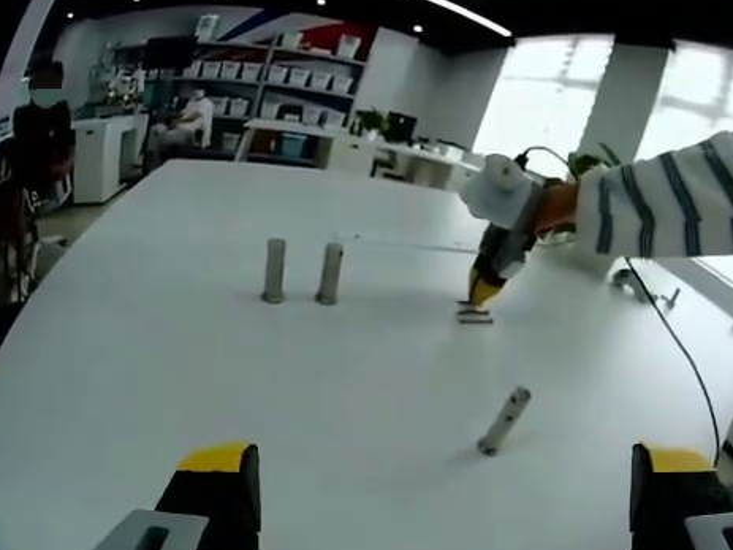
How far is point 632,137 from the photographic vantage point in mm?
1898

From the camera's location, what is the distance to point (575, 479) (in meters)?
0.19

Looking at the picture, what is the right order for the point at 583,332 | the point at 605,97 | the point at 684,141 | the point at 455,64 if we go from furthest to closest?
the point at 455,64, the point at 605,97, the point at 684,141, the point at 583,332

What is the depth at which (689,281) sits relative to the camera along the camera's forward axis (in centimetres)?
147.2

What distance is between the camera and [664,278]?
3.607 ft

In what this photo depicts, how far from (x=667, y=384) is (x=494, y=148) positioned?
12.925 feet

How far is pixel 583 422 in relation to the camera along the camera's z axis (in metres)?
0.26

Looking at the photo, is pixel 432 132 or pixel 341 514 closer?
pixel 341 514

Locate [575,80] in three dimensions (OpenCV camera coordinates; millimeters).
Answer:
(1980, -2087, 2517)

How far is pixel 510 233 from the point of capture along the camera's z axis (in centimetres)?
36.1

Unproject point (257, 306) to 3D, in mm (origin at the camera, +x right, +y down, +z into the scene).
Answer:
(-116, 31, 339)

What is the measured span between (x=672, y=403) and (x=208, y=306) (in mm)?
596

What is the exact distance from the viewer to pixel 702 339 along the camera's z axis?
54.1cm

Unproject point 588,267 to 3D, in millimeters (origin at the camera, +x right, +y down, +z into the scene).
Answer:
(613, -32, 790)

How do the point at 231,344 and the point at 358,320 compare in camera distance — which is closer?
the point at 231,344

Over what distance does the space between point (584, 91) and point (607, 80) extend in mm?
345

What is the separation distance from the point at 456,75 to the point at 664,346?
17.477ft

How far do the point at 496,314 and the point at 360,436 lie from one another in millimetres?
283

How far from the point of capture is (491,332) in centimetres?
38.5

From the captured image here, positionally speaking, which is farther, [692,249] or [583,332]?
[583,332]

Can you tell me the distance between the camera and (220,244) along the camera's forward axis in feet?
1.47

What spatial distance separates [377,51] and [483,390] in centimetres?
548.8

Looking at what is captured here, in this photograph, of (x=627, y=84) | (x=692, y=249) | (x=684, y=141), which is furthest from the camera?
(x=627, y=84)
